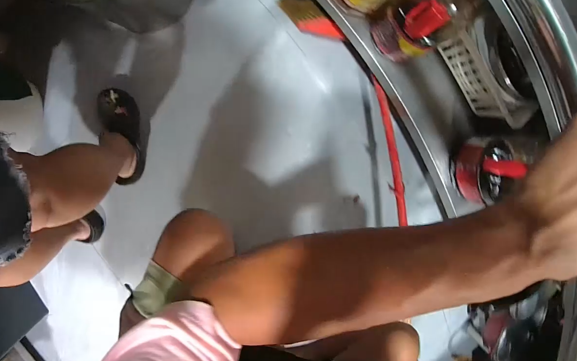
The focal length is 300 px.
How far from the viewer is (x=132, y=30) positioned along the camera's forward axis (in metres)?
0.638

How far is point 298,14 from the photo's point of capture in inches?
26.26

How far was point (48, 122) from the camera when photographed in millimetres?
639

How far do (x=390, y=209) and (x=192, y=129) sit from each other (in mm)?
581

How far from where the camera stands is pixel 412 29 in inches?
17.29

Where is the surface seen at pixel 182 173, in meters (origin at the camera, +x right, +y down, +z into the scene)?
(-0.265, -0.019, 0.719)

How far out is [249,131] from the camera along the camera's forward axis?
73.8 centimetres

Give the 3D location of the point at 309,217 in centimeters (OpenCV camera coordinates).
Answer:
(5.6, 9.5, 78.2)

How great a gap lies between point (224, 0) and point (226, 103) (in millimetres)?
287

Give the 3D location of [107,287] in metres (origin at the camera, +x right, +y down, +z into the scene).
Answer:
(-0.517, 0.314, 0.713)

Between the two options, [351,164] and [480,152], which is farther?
[351,164]

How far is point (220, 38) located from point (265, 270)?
2.213 ft

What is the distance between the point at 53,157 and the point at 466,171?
761 mm

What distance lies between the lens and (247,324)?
18.5 centimetres

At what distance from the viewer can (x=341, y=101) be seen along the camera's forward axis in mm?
765

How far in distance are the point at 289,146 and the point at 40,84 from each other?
738mm

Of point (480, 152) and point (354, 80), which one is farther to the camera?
point (354, 80)

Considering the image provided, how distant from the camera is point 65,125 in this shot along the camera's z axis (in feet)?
2.173

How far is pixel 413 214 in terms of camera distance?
0.789m

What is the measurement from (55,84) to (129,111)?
286mm
